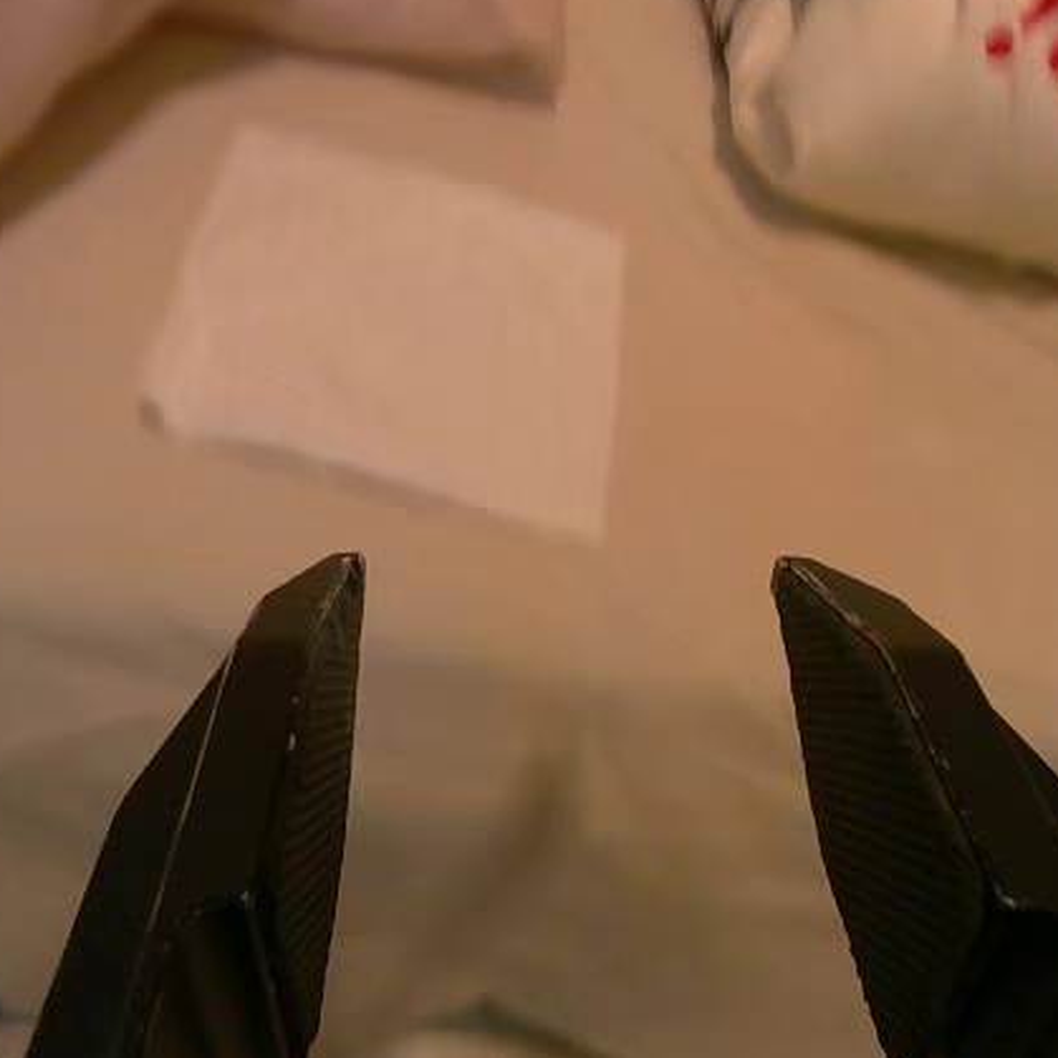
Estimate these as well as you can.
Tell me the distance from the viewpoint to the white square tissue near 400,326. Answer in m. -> Around 0.239 meters
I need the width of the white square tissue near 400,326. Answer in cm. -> Around 10.3 centimeters
